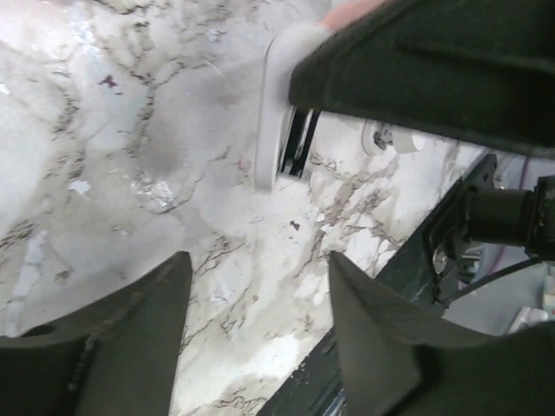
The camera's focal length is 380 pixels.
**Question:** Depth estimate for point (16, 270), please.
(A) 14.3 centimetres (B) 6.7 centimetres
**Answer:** A

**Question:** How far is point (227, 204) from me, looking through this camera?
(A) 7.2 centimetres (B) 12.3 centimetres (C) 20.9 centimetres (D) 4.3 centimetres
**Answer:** C

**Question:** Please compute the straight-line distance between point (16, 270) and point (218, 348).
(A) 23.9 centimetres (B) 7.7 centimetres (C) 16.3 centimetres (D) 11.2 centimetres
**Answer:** D

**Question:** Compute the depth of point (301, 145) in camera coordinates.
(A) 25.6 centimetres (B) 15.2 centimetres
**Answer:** B

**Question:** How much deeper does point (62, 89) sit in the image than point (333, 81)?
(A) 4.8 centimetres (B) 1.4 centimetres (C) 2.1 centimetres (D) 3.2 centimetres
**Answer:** D

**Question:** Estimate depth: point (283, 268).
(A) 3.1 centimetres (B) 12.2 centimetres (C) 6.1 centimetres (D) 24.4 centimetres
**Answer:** D

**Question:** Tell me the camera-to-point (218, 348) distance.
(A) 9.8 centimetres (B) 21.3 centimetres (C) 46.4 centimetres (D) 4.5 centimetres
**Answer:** B

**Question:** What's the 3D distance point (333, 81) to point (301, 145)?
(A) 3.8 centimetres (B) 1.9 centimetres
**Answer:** A

